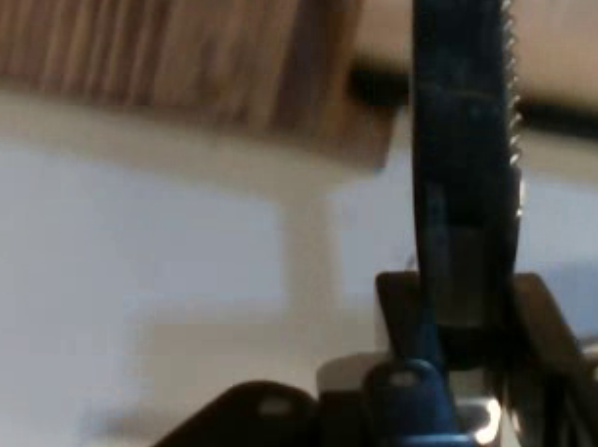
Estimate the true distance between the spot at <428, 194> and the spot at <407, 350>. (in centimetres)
roughly 2.6 centimetres
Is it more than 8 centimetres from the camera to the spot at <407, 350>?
yep
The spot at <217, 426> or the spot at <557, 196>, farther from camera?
Looks like the spot at <557, 196>.
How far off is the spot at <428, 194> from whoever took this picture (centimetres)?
The spot at <428, 194> sits about 17.1 centimetres away.
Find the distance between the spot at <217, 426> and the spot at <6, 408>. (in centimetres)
The distance is about 36.2 centimetres.
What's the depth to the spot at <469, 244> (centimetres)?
It's about 17.3 centimetres away.
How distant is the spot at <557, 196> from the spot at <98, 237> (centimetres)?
It's about 17.7 centimetres.
